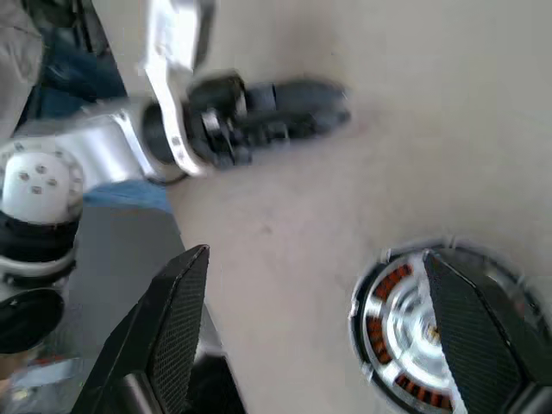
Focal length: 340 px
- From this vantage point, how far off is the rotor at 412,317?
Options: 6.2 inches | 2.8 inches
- 6.2 inches
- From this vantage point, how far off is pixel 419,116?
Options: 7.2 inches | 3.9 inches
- 7.2 inches
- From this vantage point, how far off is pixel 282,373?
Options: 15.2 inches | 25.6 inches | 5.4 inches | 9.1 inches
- 9.1 inches
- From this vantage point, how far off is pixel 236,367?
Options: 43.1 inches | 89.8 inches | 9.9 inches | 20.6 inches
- 9.9 inches
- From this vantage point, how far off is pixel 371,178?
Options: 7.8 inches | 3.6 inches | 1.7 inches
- 7.8 inches
